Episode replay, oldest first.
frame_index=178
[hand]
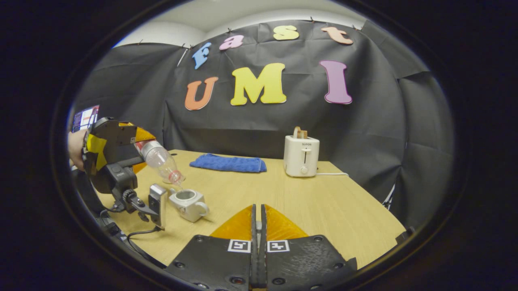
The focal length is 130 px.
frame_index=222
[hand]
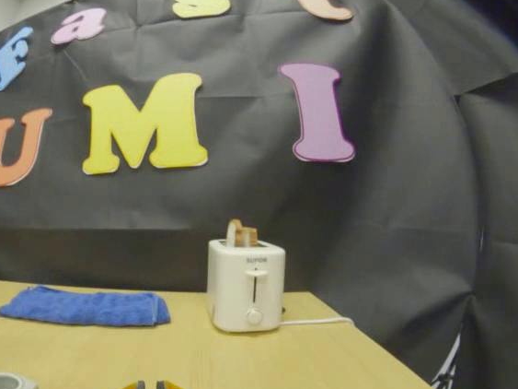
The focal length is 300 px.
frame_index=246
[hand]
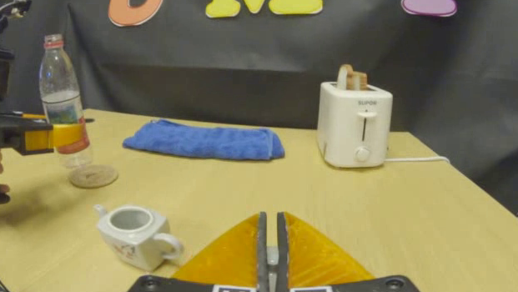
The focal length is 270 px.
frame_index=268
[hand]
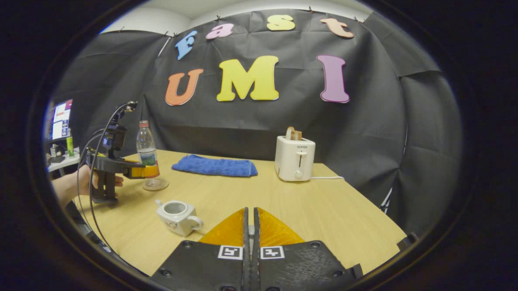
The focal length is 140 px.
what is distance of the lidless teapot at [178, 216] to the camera ~178 mm.
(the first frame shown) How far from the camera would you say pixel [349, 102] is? ~541 mm.
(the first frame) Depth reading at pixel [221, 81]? ~850 mm.
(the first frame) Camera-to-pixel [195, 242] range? ~62 mm.
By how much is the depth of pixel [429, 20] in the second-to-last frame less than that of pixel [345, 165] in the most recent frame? 154 mm.
